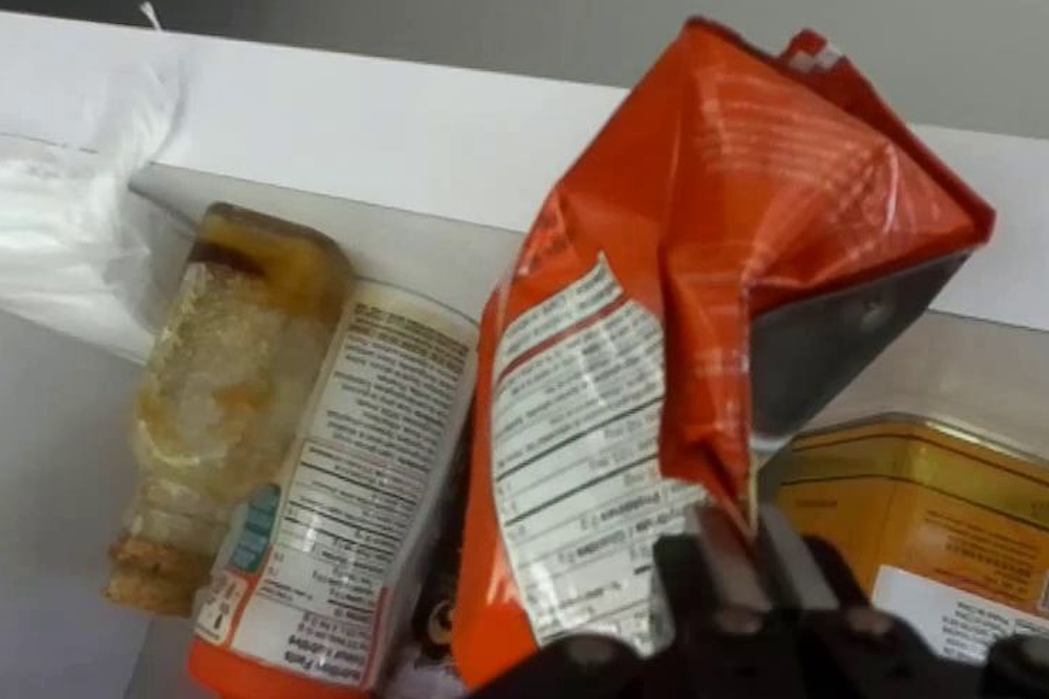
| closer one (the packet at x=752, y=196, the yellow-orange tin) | packet |
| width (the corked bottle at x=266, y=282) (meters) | 0.046 |
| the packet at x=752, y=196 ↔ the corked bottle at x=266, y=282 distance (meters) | 0.183 |
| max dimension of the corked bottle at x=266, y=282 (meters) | 0.119 |
